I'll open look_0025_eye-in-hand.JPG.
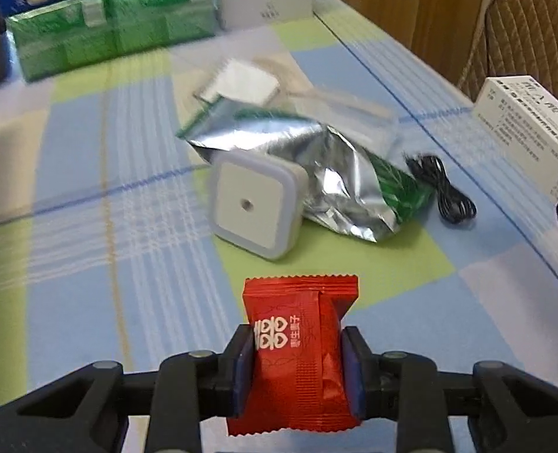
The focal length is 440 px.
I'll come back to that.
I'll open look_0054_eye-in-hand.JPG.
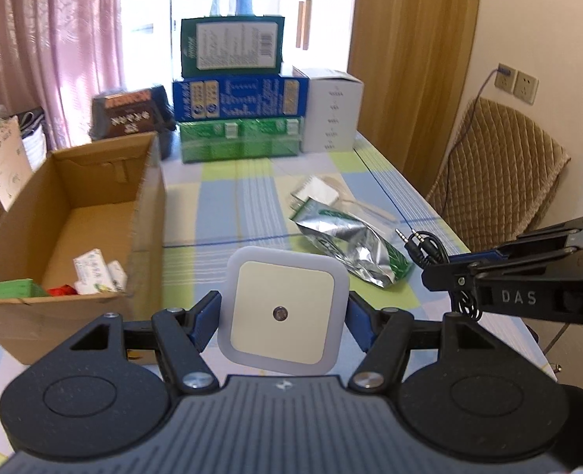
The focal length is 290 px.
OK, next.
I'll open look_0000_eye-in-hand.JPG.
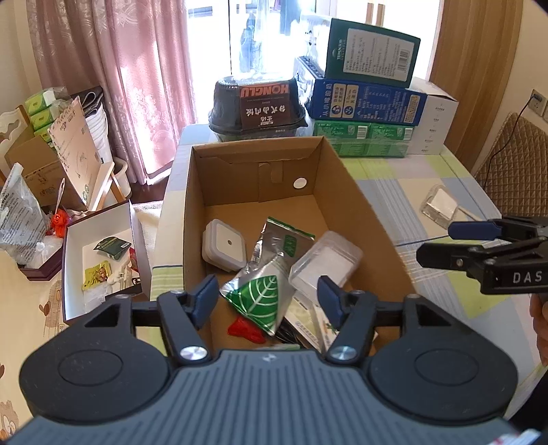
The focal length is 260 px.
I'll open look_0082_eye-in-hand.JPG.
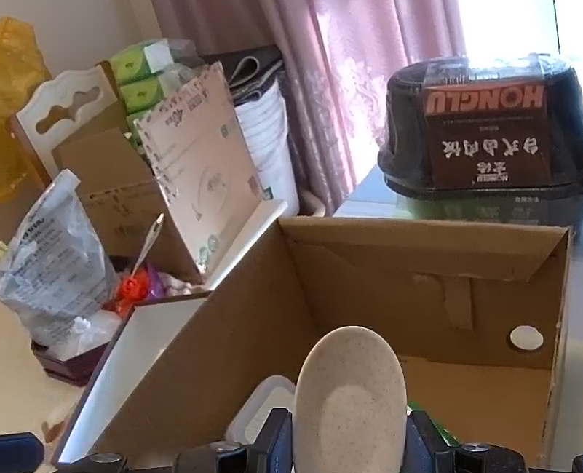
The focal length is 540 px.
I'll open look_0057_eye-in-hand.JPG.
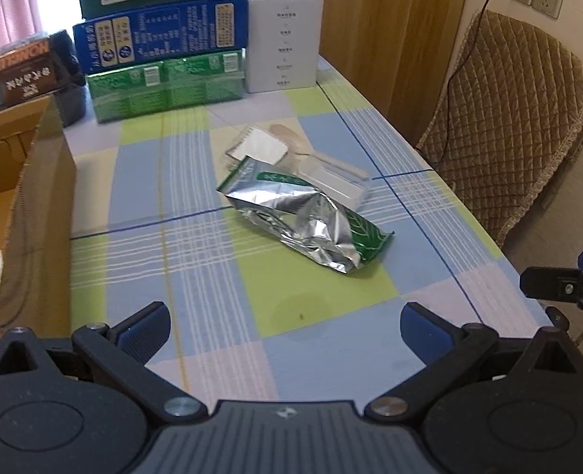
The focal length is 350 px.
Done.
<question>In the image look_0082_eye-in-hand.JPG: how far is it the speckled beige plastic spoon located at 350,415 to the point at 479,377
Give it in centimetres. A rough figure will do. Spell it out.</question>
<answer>Twenty-eight centimetres</answer>
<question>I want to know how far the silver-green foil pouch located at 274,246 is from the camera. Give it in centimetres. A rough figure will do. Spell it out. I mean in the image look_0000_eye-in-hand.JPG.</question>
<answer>Thirty-four centimetres</answer>
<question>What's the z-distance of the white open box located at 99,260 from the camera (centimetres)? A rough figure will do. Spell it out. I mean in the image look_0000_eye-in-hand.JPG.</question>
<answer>Sixty-five centimetres</answer>
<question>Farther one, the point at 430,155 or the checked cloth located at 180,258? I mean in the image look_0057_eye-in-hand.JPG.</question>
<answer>The point at 430,155</answer>
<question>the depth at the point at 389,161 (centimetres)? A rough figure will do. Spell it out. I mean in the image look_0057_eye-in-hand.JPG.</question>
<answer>Fifty centimetres</answer>
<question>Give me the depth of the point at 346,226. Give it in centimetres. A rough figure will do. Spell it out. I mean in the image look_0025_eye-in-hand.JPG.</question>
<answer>Thirty centimetres</answer>
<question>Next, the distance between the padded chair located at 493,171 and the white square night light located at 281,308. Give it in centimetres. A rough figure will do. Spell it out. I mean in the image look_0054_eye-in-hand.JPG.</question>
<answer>Ninety-two centimetres</answer>
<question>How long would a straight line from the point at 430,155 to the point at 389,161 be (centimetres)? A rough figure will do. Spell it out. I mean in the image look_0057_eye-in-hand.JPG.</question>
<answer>Sixty centimetres</answer>
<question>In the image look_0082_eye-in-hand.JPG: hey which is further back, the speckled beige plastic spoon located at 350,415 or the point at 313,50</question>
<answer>The point at 313,50</answer>
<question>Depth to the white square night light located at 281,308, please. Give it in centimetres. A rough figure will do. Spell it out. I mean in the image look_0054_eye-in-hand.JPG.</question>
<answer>Thirteen centimetres</answer>
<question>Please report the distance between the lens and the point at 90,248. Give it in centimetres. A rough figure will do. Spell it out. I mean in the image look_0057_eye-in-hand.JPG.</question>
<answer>Thirty-six centimetres</answer>
